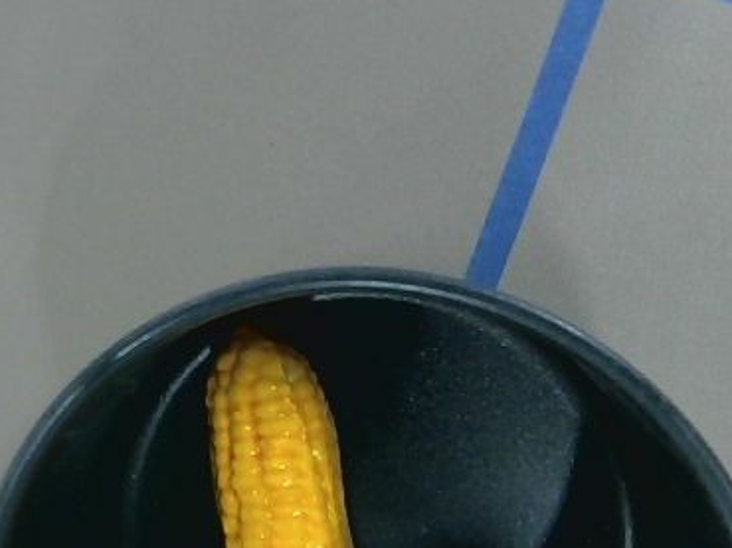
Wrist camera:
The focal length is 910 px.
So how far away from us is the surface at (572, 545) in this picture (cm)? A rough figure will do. 27
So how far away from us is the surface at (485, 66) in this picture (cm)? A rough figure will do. 27
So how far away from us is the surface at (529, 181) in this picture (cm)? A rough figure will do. 27
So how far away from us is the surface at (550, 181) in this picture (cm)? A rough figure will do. 27
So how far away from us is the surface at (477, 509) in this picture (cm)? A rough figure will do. 28
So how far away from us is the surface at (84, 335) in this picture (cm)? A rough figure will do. 28
